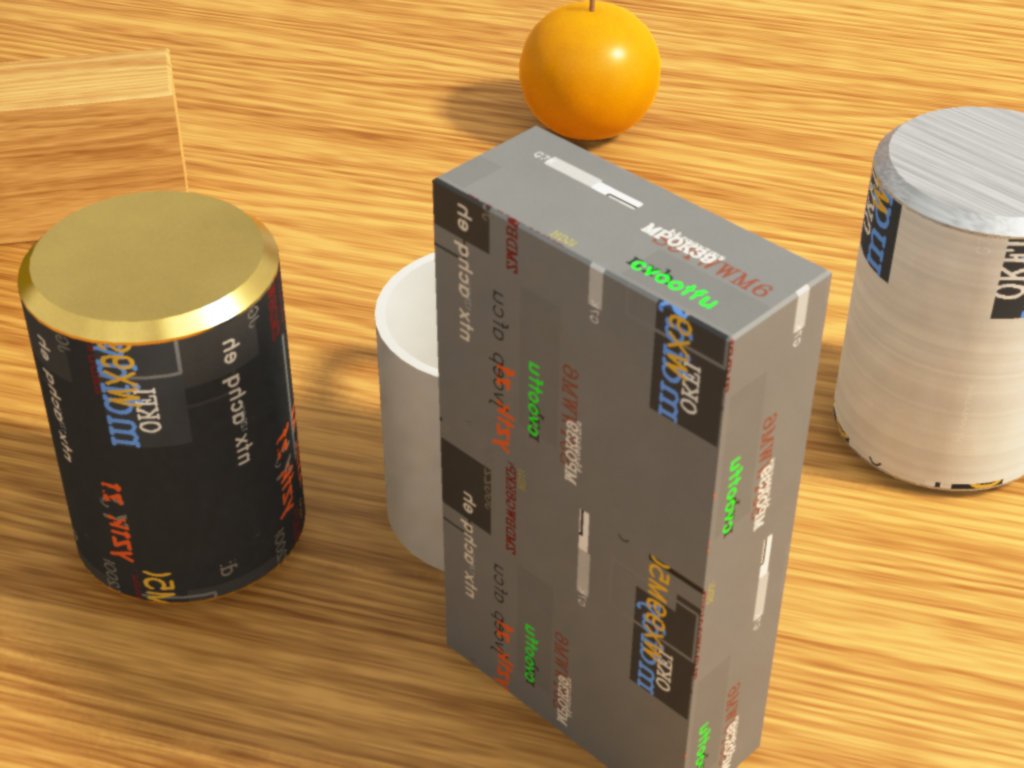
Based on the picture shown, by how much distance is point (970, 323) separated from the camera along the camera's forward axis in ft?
1.67

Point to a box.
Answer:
[618,448]

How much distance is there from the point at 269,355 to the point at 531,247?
0.12 meters

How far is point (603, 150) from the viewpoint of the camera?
72.8 cm

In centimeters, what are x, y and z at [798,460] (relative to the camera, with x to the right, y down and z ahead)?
(7.0, 1.9, 40.1)

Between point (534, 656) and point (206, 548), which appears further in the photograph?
point (206, 548)

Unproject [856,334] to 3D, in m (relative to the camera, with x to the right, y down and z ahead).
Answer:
(0.114, -0.016, 0.546)

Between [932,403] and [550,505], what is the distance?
6.53 inches

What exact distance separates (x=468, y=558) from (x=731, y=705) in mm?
84

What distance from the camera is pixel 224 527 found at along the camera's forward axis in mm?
495

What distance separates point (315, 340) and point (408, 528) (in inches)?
4.71

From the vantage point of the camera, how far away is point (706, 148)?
730 millimetres

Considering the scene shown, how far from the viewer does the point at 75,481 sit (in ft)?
1.61

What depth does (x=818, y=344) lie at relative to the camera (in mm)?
379

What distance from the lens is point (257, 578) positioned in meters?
0.52

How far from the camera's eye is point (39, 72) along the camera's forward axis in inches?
25.70

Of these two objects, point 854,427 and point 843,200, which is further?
point 843,200

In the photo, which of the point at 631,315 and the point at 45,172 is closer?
the point at 631,315
